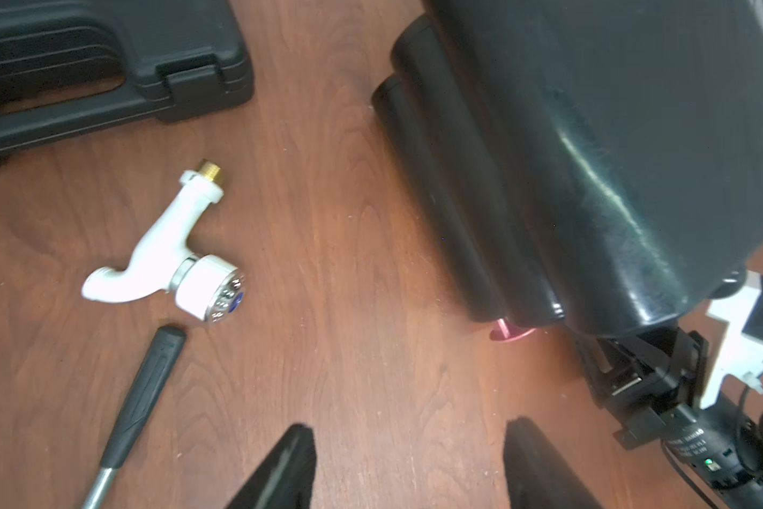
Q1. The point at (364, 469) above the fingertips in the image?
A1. No

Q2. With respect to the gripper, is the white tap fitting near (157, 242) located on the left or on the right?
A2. Left

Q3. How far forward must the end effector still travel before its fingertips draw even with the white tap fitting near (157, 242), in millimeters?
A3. 144 mm

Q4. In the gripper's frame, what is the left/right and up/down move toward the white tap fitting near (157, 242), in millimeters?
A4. 168 mm to the left, 27 mm down

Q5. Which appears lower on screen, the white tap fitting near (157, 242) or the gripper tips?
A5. The gripper tips

